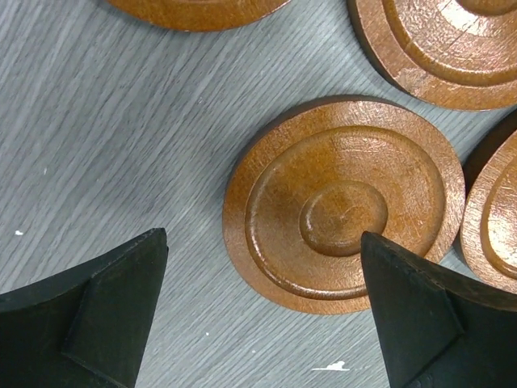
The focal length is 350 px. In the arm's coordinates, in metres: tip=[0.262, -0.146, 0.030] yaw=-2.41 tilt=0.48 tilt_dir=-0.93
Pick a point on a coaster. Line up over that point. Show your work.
Coaster: at (348, 171)
Where the gripper would land: (262, 225)
Error right in the picture ~ 0.038 m
Error up in the picture ~ 0.025 m
Picture right, in the arm's axes = (cos(yaw), sin(yaw)) = (cos(-2.41), sin(-2.41)) = (-0.744, -0.668)
Picture up, in the arm's axes = (-sin(yaw), cos(yaw)) = (0.668, -0.744)
Move = error right * picture right + error up * picture up = 0.038 * (-0.744, -0.668) + 0.025 * (0.668, -0.744) = (-0.012, -0.044) m
Target = tip + move = (0.262, -0.146) + (-0.012, -0.044) = (0.250, -0.190) m
Distance to move = sqrt((-0.012)**2 + (-0.044)**2) = 0.046 m
Lined up already (within 0.02 m)? 0.046 >= 0.02, so no
